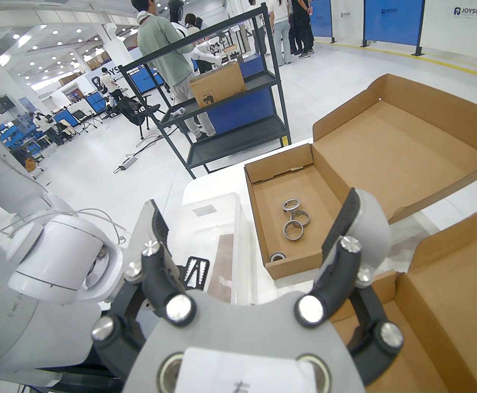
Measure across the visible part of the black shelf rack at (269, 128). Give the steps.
Actual size ≈ 75.1 cm
Edge pixels: (191, 35), (242, 150)
Apparent size = sqrt((242 - 191)^2 + (150 - 35)^2) = 126 px
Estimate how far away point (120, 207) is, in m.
2.091
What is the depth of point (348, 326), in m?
0.273
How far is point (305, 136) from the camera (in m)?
1.922
